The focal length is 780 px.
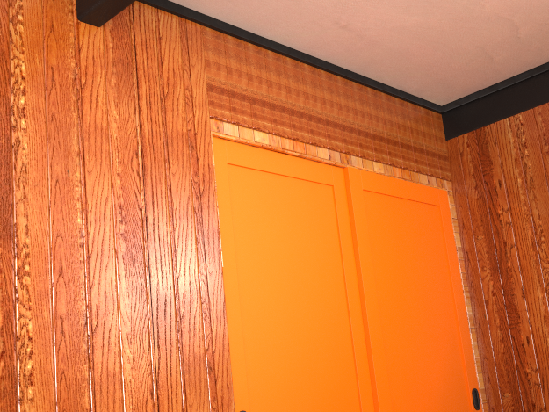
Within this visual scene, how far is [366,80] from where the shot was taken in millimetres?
3987

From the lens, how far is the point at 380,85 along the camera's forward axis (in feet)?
13.3

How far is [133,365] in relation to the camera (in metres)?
2.59

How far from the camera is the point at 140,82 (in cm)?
294

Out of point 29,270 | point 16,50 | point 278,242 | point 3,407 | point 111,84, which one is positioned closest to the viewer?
point 3,407

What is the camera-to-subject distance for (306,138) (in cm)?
355

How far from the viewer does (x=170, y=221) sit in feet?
9.40

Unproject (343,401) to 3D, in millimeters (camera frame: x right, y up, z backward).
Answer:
(300, -844, -3339)

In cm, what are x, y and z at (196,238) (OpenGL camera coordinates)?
(-29, -12, -293)

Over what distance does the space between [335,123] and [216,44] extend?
29.4 inches

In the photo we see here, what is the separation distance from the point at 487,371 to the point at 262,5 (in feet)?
7.35

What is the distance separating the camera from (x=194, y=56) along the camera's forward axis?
3.18 meters

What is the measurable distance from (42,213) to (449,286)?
2352 mm

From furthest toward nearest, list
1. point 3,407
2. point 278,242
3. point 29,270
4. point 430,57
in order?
point 430,57
point 278,242
point 29,270
point 3,407

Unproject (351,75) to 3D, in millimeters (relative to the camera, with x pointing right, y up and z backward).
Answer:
(388, 655, -3904)

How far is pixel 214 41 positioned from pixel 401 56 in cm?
101

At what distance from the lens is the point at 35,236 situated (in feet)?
8.09

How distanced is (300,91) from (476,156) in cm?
123

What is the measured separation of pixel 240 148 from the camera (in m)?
3.29

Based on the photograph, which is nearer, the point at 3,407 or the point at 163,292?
the point at 3,407

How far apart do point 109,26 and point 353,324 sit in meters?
1.64

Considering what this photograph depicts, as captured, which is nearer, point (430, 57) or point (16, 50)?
point (16, 50)

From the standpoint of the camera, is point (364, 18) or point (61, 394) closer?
point (61, 394)
